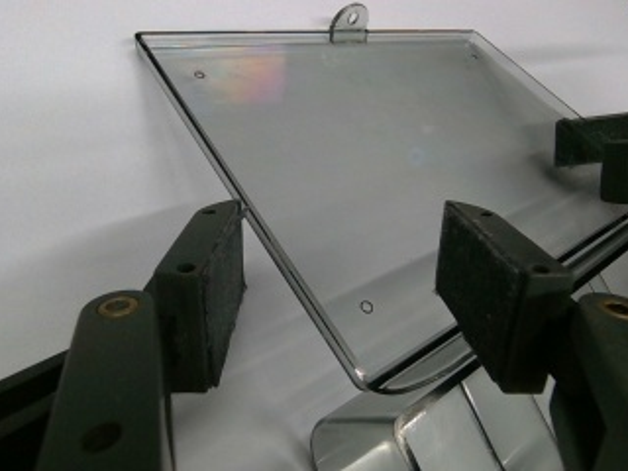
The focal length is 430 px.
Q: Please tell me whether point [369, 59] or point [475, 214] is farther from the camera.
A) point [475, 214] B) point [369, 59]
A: B
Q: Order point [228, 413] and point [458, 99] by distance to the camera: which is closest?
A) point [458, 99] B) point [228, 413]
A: B
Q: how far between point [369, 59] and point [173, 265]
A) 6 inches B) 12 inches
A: A
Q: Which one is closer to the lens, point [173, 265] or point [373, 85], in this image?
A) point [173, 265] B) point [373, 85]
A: A
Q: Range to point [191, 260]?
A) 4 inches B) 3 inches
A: B
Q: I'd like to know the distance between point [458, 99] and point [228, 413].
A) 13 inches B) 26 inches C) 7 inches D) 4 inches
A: C
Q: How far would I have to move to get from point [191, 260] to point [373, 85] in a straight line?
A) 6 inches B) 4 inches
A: A
